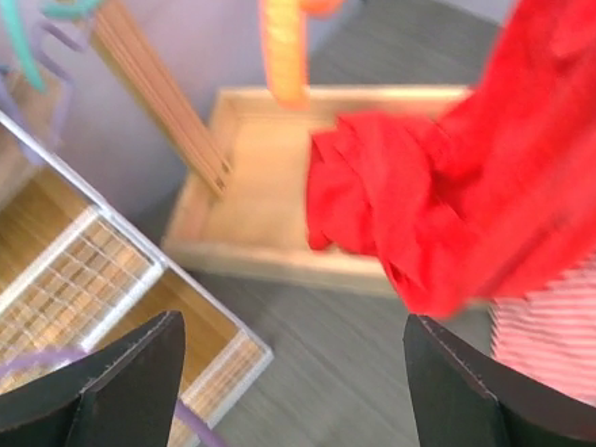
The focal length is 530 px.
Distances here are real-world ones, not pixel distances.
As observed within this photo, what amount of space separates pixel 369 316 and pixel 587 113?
1.031 feet

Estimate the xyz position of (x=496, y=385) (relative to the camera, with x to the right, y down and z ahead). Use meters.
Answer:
(0.034, 0.028, 0.088)

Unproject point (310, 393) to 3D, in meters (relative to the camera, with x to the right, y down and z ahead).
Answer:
(0.013, 0.174, 0.533)

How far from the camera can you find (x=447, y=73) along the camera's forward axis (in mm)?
681

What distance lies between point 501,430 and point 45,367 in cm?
32.6

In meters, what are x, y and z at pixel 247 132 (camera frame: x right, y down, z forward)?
(-0.068, -0.121, 0.719)

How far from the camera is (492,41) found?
685 millimetres

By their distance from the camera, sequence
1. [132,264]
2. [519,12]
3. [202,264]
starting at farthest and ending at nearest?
[202,264] → [519,12] → [132,264]

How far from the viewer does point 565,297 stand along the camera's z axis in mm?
449

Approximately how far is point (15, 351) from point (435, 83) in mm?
558

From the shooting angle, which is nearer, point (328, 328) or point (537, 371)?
point (537, 371)

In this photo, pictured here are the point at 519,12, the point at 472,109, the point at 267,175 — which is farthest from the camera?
the point at 267,175

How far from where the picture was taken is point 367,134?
581 mm

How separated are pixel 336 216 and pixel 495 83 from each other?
20.4cm

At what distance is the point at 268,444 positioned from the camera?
0.519 m

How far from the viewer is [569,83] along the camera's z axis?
0.314 m

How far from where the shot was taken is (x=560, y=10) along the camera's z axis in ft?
1.381

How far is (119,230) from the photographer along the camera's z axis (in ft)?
1.091

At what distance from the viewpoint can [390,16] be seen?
0.757 m

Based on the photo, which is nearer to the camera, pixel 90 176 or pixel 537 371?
pixel 537 371

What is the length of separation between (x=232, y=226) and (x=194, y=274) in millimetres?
74

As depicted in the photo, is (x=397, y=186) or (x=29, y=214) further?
(x=397, y=186)

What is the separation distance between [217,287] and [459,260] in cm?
29.1
